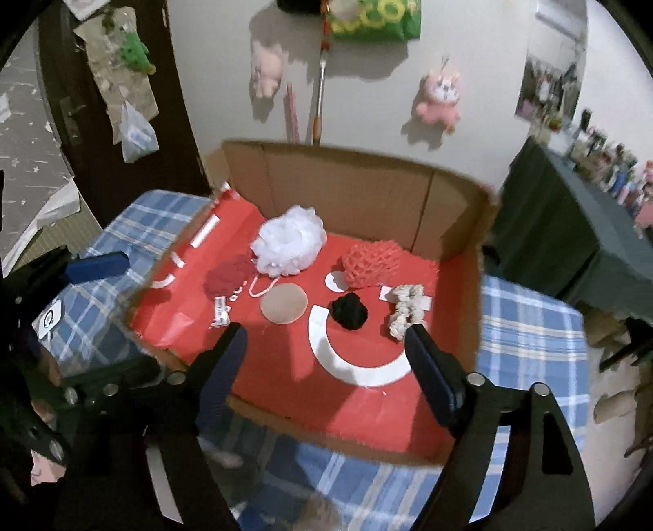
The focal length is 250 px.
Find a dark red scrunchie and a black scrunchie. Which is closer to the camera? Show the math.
Dark red scrunchie: pixel (229, 275), depth ≈ 29.5 cm
Black scrunchie: pixel (349, 312), depth ≈ 25.7 cm
Compare the depths: 25.7 < 29.5
Answer: black scrunchie
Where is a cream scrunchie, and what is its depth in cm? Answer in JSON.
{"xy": [405, 310], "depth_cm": 26.5}
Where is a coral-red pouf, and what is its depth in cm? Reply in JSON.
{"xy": [375, 264], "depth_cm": 27.0}
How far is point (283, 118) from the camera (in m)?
1.12
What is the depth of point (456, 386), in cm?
6.9
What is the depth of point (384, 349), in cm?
25.9
